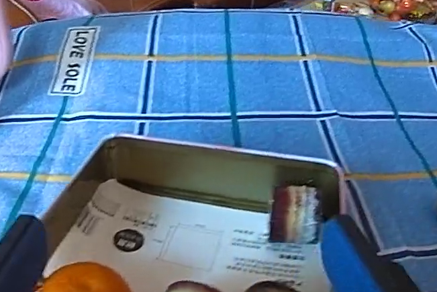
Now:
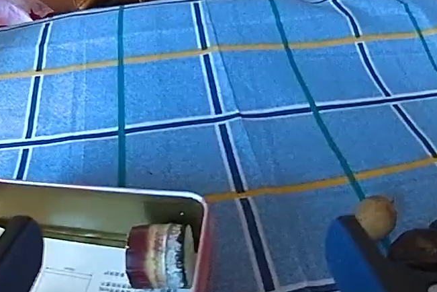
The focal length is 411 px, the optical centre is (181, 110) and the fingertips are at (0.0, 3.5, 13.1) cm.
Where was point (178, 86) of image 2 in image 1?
[283, 84]
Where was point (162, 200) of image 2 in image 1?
[301, 165]
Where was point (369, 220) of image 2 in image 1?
out of view
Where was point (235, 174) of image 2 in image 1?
[337, 161]
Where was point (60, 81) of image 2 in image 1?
[173, 67]
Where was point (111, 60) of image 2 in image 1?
[220, 55]
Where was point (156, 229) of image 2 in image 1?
[294, 189]
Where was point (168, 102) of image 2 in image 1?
[274, 97]
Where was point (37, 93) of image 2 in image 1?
[150, 75]
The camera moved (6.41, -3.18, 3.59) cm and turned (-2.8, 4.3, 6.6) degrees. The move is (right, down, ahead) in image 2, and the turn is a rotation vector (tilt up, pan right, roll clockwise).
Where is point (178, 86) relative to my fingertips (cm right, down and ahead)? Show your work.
In image 1: (283, 84)
Lens distortion: small
Without the rotation = (283, 84) rotated by (2.8, -4.3, -6.6) degrees = (247, 55)
Disparity in x = 247 - 178 = 69 px
Pixels from centre = 247 - 181 = 66 px
Depth = (focal length * move right - pixels from centre * move ahead) / disparity = (411 * 6.41 - 66 * 3.59) / 69 = (2634.51 - 236.94) / 69 = 2397.57 / 69 = 34.7 cm
Right of the camera = (x - centre x) * depth / focal length = (178 - 181) * 34.7 / 411 = -0.3 cm
Down from the camera = (y - centre y) * depth / focal length = (86 - 110) * 34.7 / 411 = -2.0 cm
Offset = (right, down, depth) - fingertips = (-0.3, -2.0, 34.7) - (0.0, 3.5, 13.1) = (-0.3, -5.5, 21.6) cm
Between the fingers? no
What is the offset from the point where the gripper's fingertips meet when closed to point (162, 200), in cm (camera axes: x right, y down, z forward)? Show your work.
In image 1: (301, 165)
Lens distortion: small
Without the rotation = (301, 165) rotated by (2.8, -4.3, -6.6) degrees = (272, 132)
Disparity in x = 272 - 162 = 110 px
Pixels from centre = 272 - 181 = 91 px
Depth = (focal length * move right - pixels from centre * move ahead) / disparity = (411 * 6.41 - 91 * 3.59) / 110 = (2634.51 - 326.69) / 110 = 2307.82 / 110 = 21.0 cm
Right of the camera = (x - centre x) * depth / focal length = (162 - 181) * 21.0 / 411 = -1.0 cm
Down from the camera = (y - centre y) * depth / focal length = (200 - 110) * 21.0 / 411 = 4.6 cm
Offset = (right, down, depth) - fingertips = (-1.0, 4.6, 21.0) - (0.0, 3.5, 13.1) = (-1.0, 1.1, 7.9) cm
Between the fingers? no
